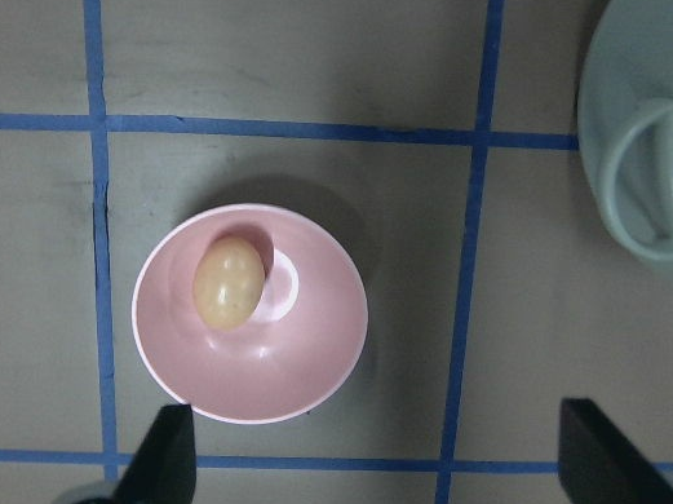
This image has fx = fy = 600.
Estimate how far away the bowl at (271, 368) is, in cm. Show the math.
Actual size ≈ 13.5 cm
Edge pixels: (132, 314), (367, 314)
Size in pixels = 367 − 132 = 235 px
Depth = focal length × actual size ÷ size in pixels = 600 × 13.5 ÷ 235 = 34.5 cm
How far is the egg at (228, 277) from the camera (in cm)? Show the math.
Actual size ≈ 5.5 cm
Edge pixels: (228, 237), (228, 328)
Size in pixels = 328 − 237 = 91 px
Depth = focal length × actual size ÷ size in pixels = 600 × 5.5 ÷ 91 = 36.3 cm
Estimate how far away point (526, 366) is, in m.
0.415
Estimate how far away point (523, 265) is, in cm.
39.8
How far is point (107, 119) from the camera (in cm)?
36.8
